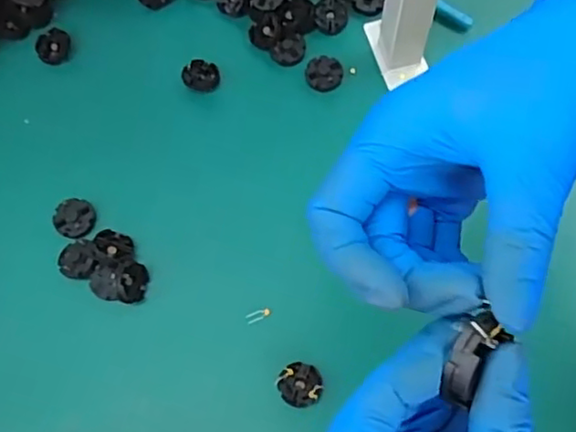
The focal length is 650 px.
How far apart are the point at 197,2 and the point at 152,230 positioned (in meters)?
0.22

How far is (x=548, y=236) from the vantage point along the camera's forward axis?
19.8 cm

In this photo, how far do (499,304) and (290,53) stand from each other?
409 millimetres

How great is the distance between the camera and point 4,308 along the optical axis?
1.676 ft

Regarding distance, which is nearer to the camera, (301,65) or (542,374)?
(542,374)

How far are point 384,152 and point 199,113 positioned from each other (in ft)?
1.23

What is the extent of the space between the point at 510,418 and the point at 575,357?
1.153 ft

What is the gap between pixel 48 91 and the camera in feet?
1.85

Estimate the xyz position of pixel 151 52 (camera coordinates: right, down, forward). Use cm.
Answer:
(-12.2, -14.6, 58.0)

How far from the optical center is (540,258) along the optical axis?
19.8cm

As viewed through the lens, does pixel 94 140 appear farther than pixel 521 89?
Yes

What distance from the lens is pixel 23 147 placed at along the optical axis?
54.5 centimetres

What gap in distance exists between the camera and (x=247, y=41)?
1.904ft

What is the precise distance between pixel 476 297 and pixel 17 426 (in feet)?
1.29

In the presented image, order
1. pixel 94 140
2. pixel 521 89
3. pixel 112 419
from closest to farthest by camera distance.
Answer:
1. pixel 521 89
2. pixel 112 419
3. pixel 94 140

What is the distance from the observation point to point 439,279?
0.21m

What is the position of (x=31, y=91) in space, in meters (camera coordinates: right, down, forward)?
(-0.223, -0.108, 0.565)

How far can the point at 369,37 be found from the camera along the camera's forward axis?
581mm

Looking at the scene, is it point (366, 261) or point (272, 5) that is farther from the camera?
point (272, 5)

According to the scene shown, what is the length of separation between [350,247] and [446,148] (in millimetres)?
45

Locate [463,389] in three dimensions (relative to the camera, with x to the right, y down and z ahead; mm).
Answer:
(54, 53, 199)

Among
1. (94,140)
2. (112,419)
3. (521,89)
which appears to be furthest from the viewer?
(94,140)

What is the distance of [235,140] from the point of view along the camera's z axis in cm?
56.2
